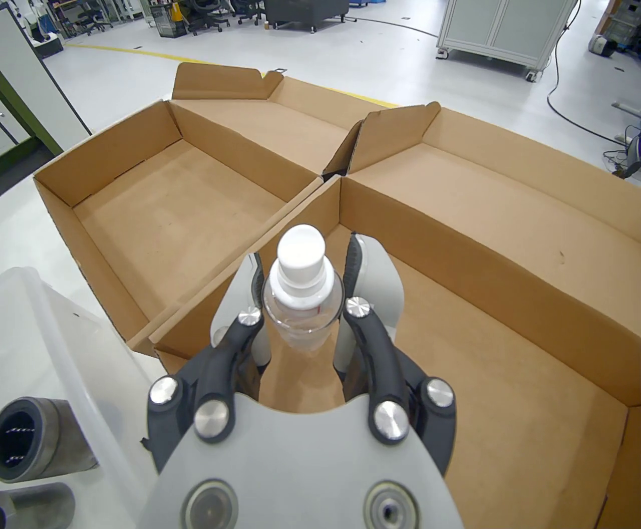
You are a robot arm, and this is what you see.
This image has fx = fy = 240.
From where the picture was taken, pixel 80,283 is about 10.8 inches away.
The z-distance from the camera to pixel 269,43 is 103.3 inches.
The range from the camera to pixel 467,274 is 8.1 inches.
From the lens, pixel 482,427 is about 6.8 inches away.
